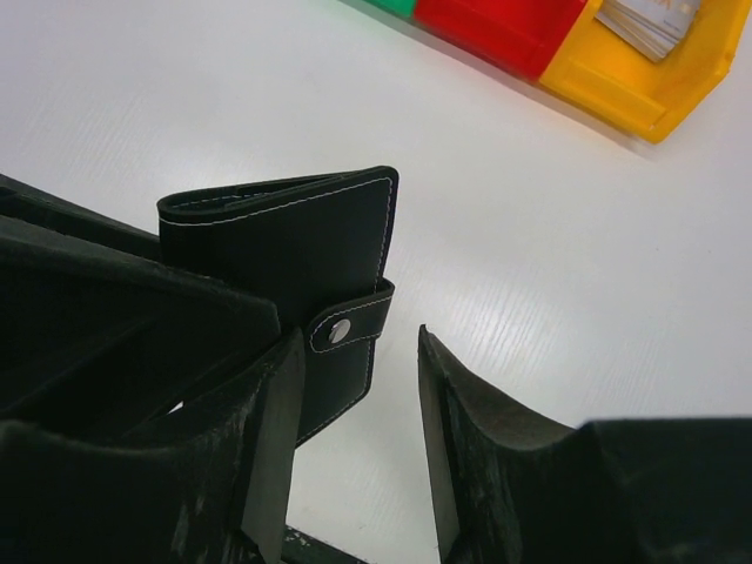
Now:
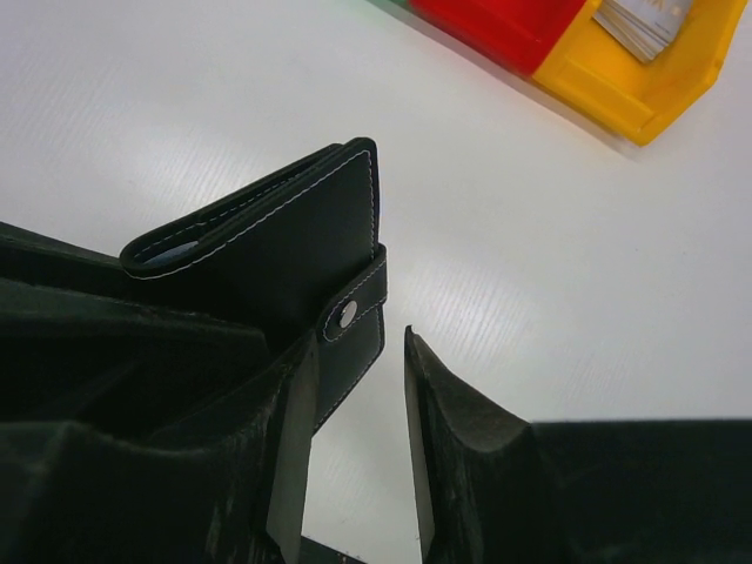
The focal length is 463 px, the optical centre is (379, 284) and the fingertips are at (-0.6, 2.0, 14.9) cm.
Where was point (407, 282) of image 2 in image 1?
[419, 285]
